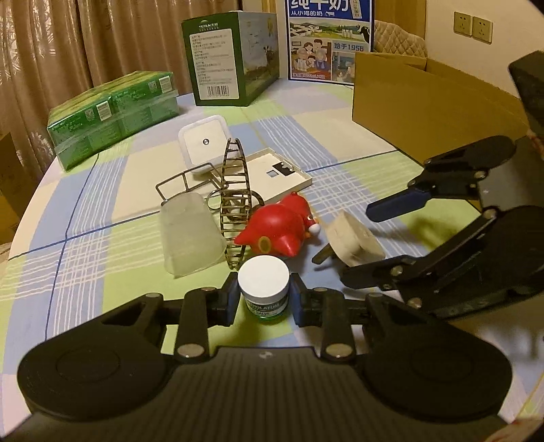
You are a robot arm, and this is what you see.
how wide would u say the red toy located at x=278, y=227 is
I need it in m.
~0.045 m
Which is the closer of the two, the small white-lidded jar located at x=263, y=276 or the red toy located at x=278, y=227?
the small white-lidded jar
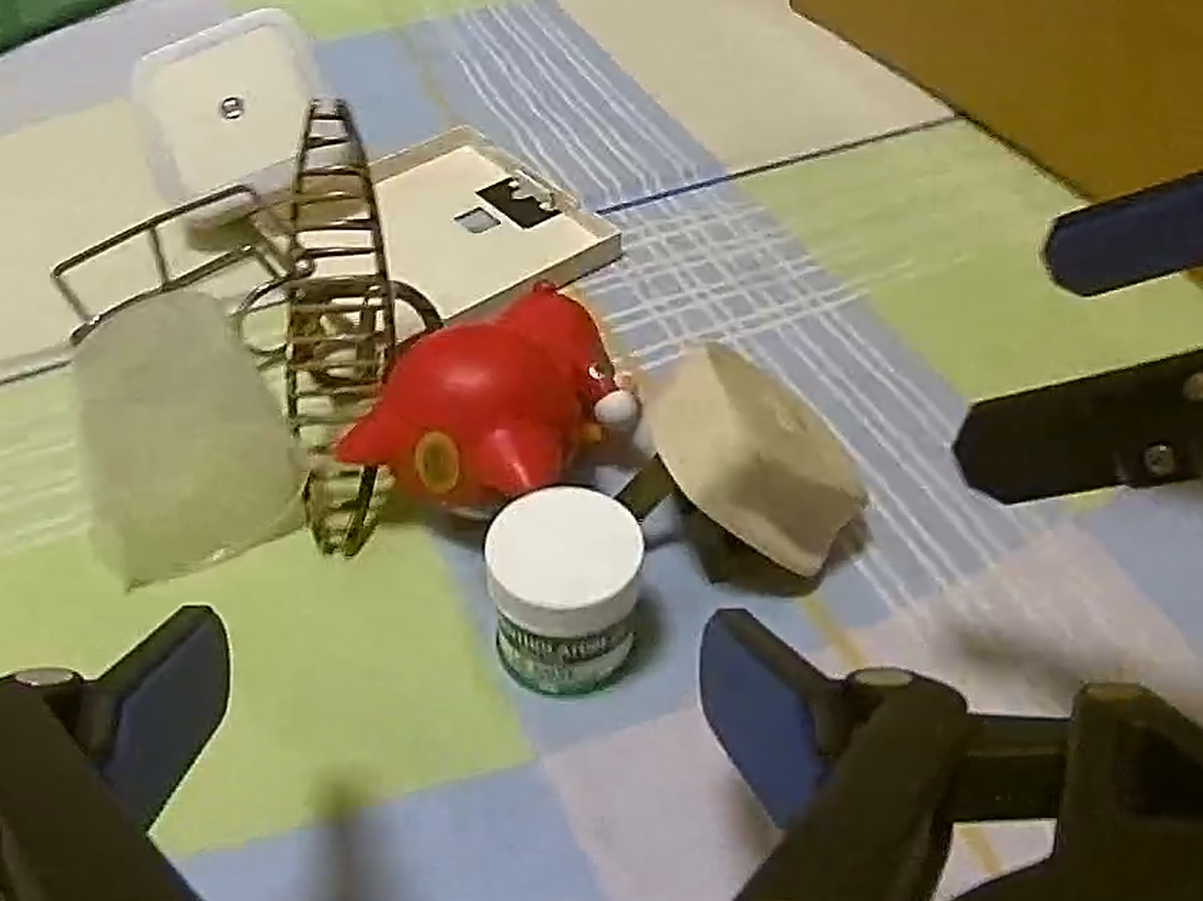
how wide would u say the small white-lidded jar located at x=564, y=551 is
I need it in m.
~0.028 m
